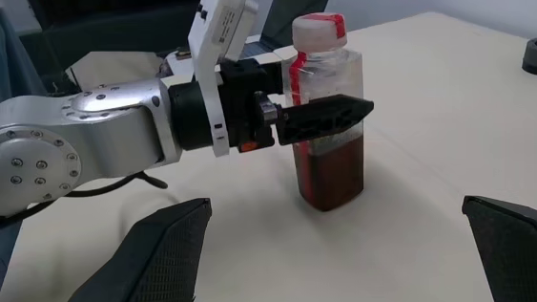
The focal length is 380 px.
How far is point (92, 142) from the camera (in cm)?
23.4
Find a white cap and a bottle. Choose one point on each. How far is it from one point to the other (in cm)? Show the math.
White cap: pixel (319, 32), depth ≈ 25.1 cm
Bottle: pixel (325, 69), depth ≈ 26.2 cm
Difference across the image ≈ 2.2 cm
Depth difference = 26.2 − 25.1 = 1.1 cm
Distance = √(difference across the image² + depth difference²) = √(2.2² + 1.1²) = 2.5 cm
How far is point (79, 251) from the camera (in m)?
0.329
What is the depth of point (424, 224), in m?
0.309
